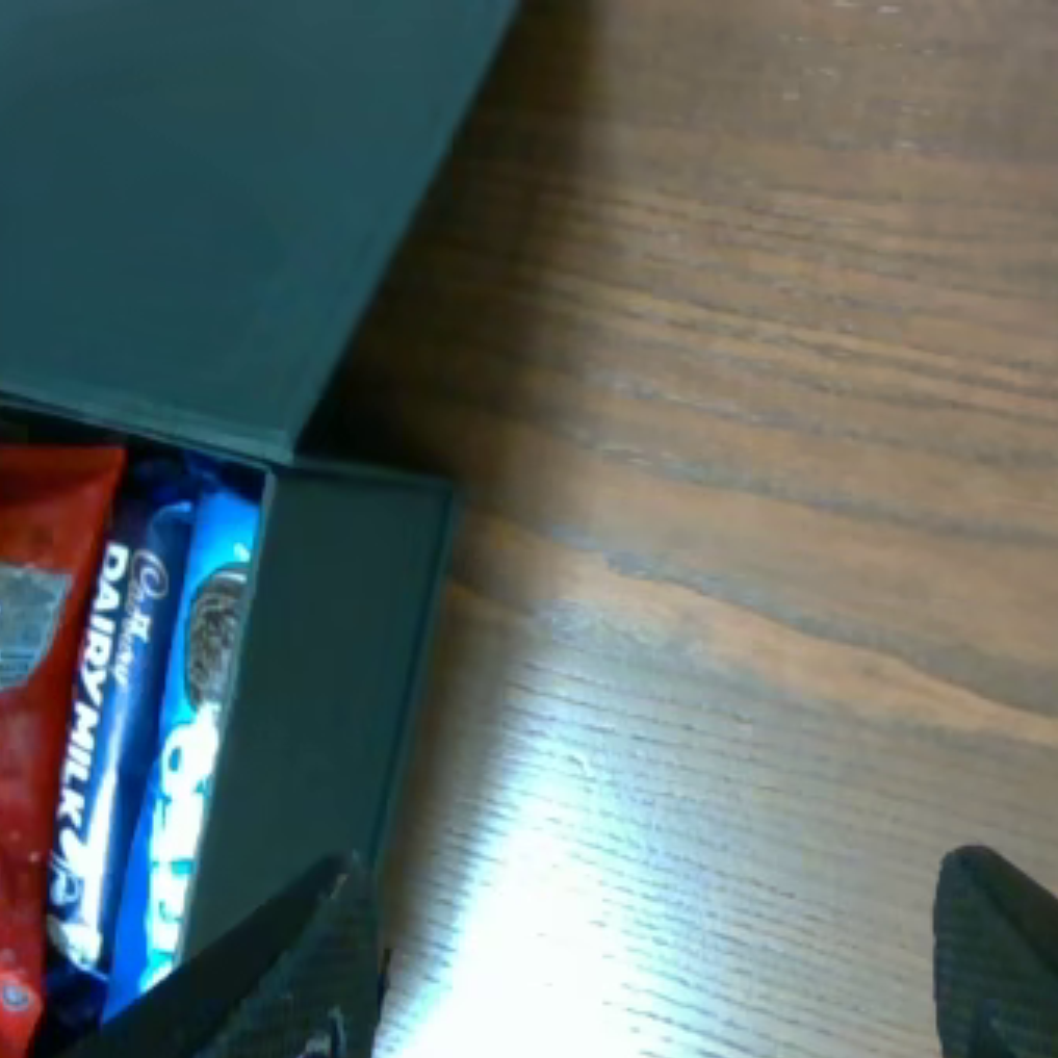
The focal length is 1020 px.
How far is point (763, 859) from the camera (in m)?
0.25
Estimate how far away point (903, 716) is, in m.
0.24
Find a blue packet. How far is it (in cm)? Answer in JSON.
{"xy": [142, 566], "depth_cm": 24.4}
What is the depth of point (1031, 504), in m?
0.23
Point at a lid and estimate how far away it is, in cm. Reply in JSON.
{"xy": [60, 201], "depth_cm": 21.6}
